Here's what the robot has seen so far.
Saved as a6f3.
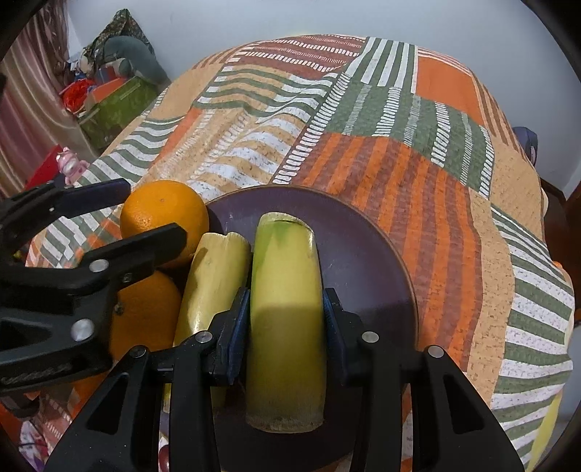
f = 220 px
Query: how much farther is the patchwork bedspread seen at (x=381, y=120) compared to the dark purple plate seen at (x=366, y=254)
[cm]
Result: The gap is 7.8 cm.
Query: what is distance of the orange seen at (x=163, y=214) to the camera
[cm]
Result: Estimated at 12.1 cm.
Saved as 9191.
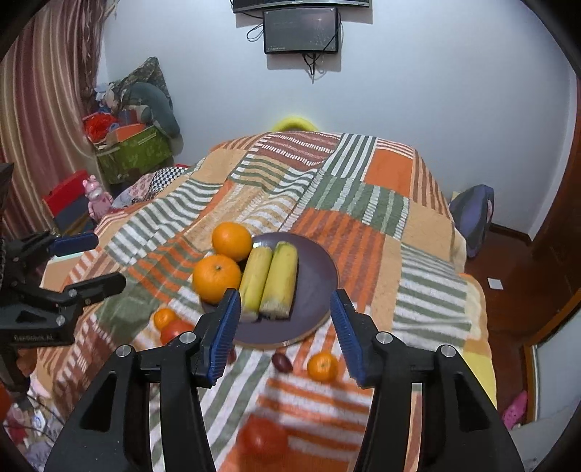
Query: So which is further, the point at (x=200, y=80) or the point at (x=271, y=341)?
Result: The point at (x=200, y=80) is deeper.
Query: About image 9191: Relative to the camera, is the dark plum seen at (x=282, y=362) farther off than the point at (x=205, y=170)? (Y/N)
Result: N.
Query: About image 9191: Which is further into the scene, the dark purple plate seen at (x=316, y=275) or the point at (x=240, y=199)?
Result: Probably the point at (x=240, y=199).
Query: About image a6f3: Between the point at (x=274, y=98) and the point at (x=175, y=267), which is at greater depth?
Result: Probably the point at (x=274, y=98).
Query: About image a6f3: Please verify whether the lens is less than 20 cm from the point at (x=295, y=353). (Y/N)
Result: Y.
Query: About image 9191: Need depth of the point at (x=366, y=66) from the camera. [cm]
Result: The camera is 86.6 cm from the point at (x=366, y=66).
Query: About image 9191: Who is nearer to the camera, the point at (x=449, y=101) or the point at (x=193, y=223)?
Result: The nearer one is the point at (x=193, y=223).
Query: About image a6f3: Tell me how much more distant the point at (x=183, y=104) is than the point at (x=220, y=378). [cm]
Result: My estimate is 22.0 cm.
